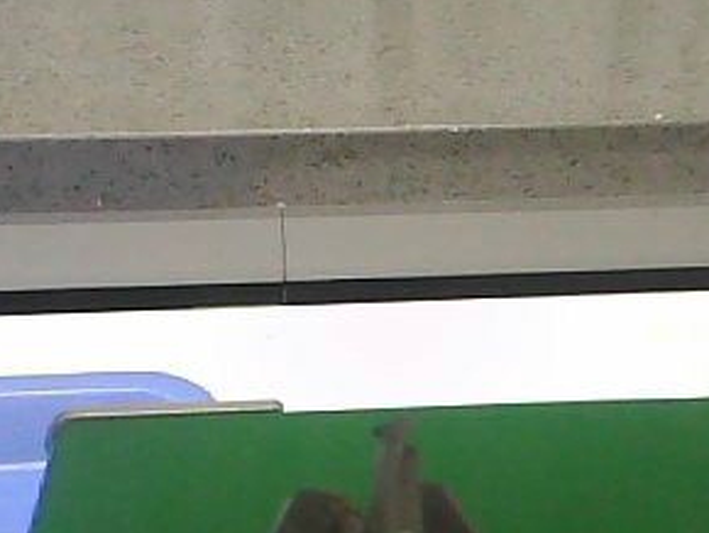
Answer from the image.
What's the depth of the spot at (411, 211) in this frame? 57.2 centimeters
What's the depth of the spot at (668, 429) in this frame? 40.1 centimeters
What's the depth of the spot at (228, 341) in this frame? 57.0 centimeters
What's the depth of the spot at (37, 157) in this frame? 54.6 centimeters
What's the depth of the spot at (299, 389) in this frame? 53.7 centimeters
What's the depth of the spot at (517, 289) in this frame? 60.0 centimeters
